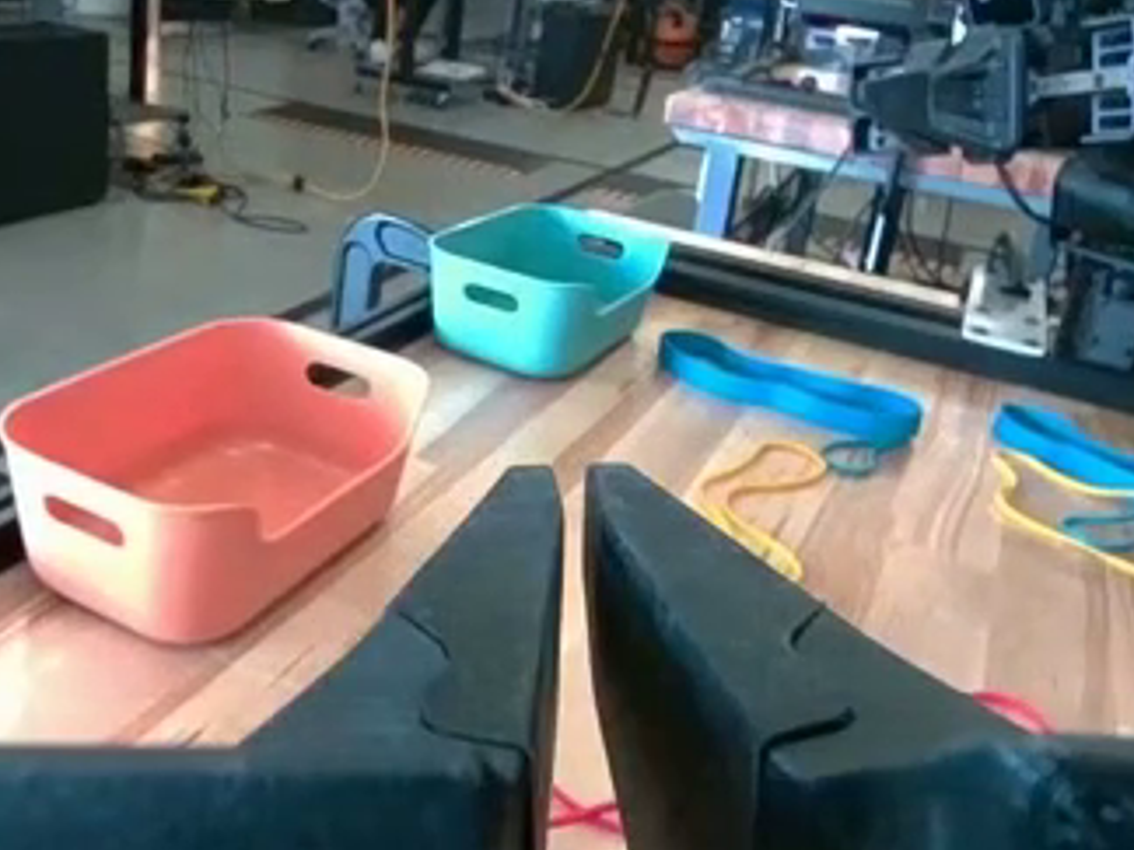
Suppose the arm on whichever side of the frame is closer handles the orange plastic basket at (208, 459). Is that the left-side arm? Yes.
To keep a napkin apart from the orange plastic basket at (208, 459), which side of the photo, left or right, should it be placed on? Right.
